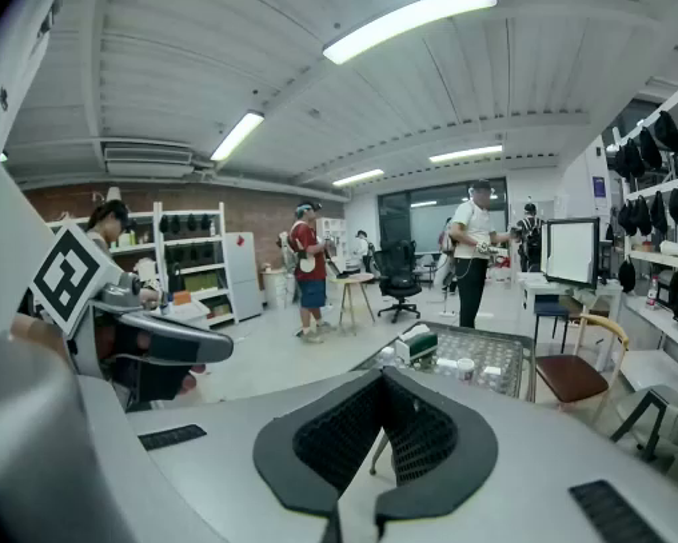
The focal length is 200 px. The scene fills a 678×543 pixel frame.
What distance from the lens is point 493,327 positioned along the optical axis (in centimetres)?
204.6

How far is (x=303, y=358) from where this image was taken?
221.4 cm

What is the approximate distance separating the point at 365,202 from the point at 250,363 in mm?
4956

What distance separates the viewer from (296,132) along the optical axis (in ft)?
9.209

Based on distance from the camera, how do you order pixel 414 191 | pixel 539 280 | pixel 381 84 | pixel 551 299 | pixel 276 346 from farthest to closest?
1. pixel 414 191
2. pixel 276 346
3. pixel 381 84
4. pixel 551 299
5. pixel 539 280

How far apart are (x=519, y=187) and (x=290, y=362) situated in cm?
542.6

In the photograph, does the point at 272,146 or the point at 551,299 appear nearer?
the point at 551,299

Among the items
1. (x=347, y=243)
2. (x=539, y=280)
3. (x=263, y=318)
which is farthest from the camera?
(x=347, y=243)

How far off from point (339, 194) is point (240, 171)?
9.050ft

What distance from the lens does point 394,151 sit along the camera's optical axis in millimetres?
3113

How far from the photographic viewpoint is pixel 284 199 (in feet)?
15.688

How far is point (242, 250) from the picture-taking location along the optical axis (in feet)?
11.701

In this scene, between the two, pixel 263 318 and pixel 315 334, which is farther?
pixel 263 318

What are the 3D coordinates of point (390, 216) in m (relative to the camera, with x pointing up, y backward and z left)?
(1.548, -5.423, -1.409)

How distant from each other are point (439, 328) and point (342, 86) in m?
2.613

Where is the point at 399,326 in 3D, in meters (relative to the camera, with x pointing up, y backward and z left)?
(-0.762, -2.638, -0.819)

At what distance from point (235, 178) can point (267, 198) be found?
36.44 inches

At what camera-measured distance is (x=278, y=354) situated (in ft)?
7.744

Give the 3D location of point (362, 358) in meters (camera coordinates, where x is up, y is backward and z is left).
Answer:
(-0.923, -2.044, -0.227)

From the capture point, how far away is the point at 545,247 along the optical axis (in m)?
1.207

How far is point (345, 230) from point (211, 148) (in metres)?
3.993

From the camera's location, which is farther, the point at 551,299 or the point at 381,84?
the point at 381,84

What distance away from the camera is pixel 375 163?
13.578 ft
